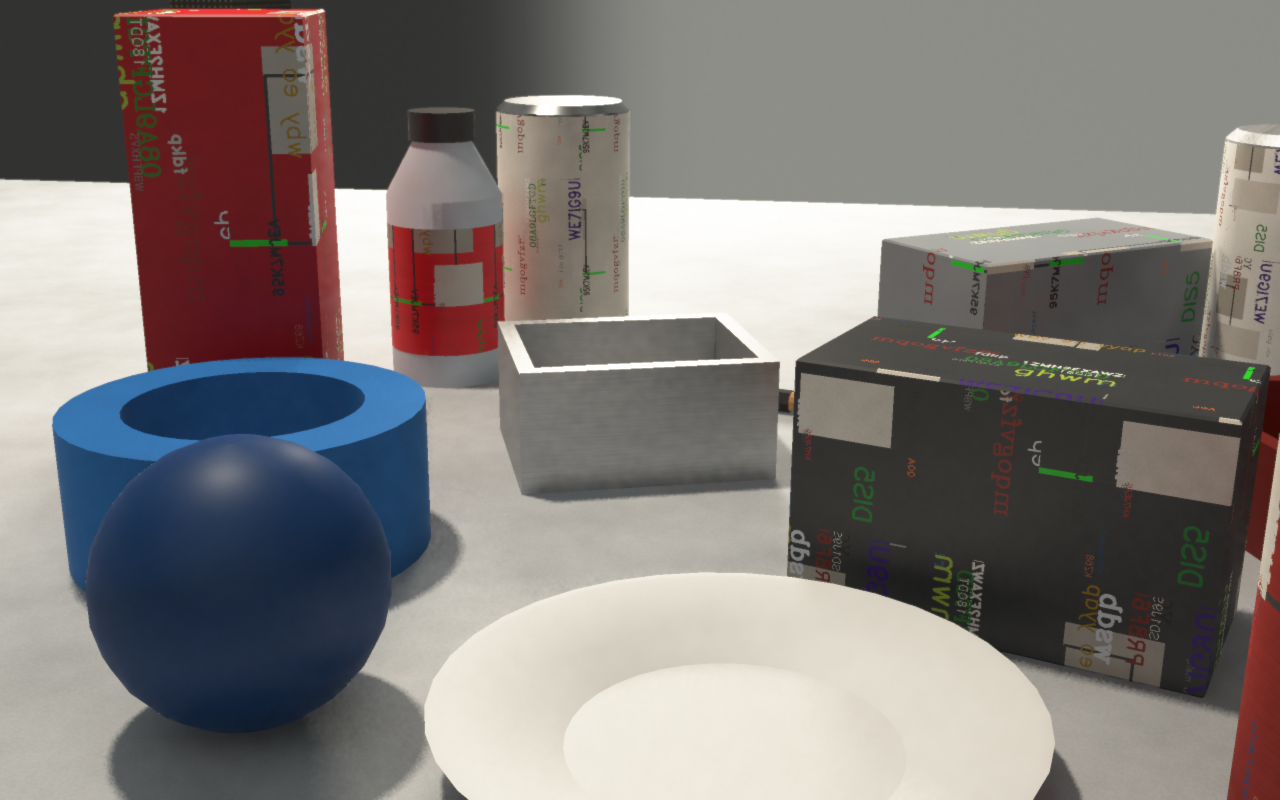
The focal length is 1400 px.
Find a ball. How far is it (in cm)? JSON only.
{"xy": [238, 583], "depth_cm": 31.1}
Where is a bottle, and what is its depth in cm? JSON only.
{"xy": [445, 254], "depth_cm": 62.3}
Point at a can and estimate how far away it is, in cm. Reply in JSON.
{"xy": [564, 206], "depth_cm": 67.6}
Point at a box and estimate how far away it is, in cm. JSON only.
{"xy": [231, 183], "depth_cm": 50.6}
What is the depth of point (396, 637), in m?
0.397
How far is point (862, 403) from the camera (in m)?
0.393
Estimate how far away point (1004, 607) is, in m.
0.387
